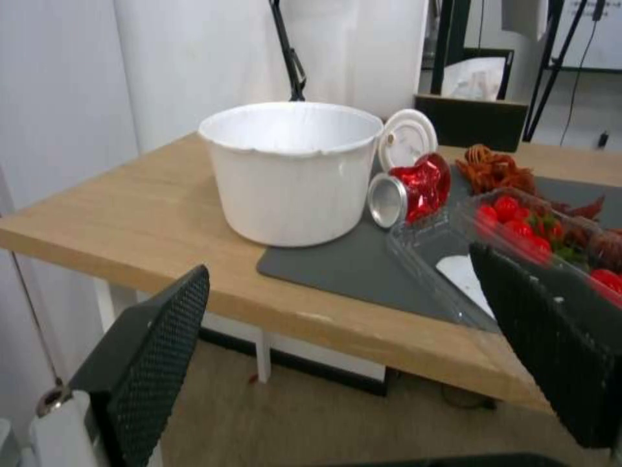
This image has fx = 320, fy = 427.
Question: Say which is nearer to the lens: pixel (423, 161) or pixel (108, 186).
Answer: pixel (423, 161)

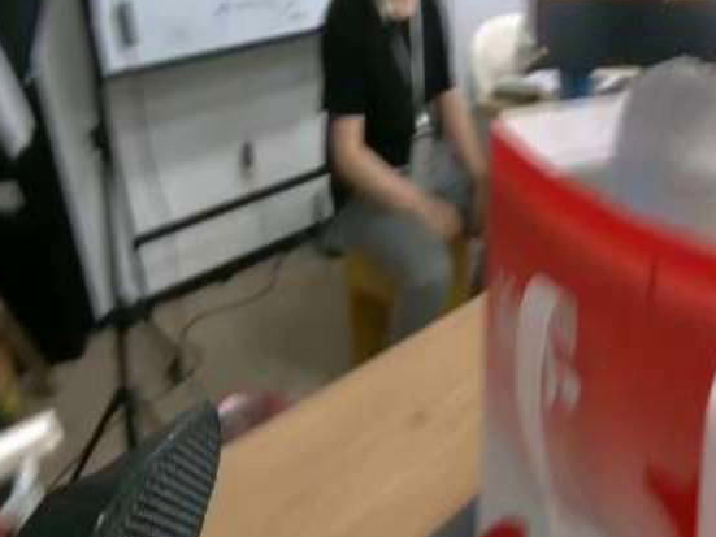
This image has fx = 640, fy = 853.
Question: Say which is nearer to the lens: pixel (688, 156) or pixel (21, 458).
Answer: pixel (688, 156)

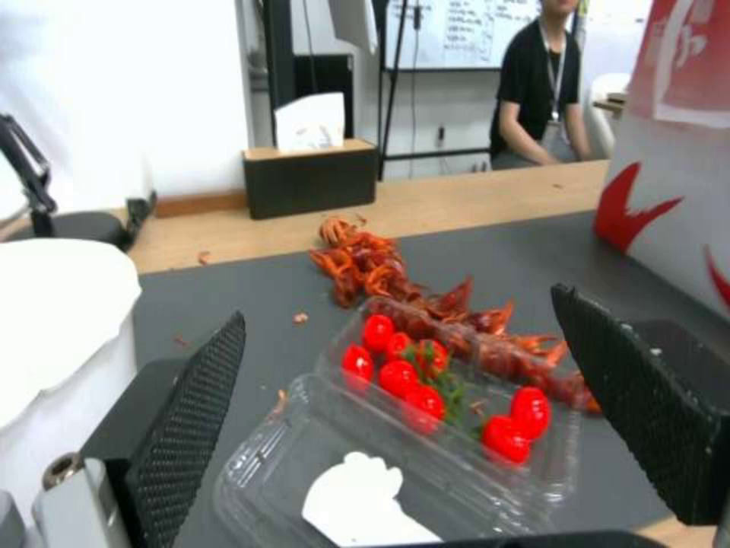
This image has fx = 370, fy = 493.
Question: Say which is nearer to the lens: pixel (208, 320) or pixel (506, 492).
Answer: pixel (506, 492)

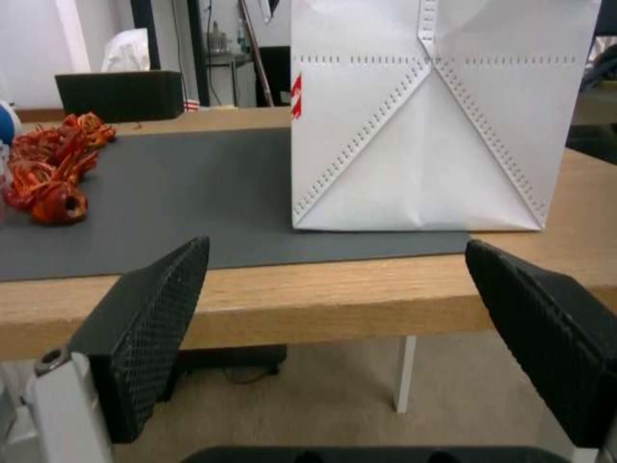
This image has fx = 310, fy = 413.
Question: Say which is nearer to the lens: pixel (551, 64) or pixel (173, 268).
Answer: pixel (173, 268)

